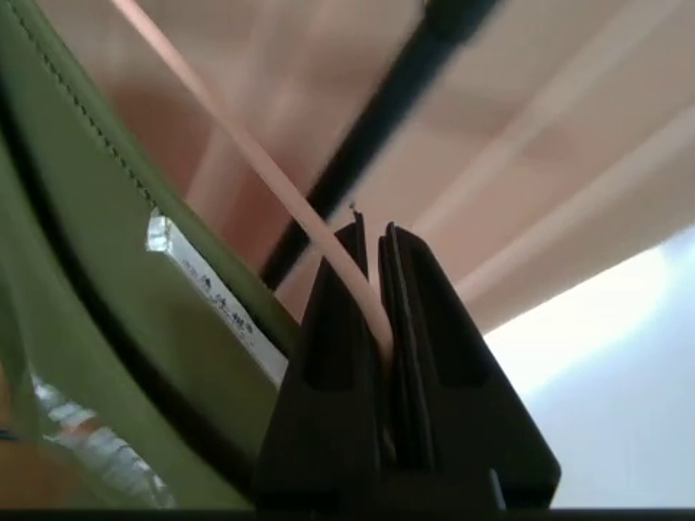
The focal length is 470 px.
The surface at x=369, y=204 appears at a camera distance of 770 mm.
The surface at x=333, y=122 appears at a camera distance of 600 mm.
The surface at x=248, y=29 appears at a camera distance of 466 mm.
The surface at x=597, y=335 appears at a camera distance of 833 mm.
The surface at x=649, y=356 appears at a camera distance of 766 mm.
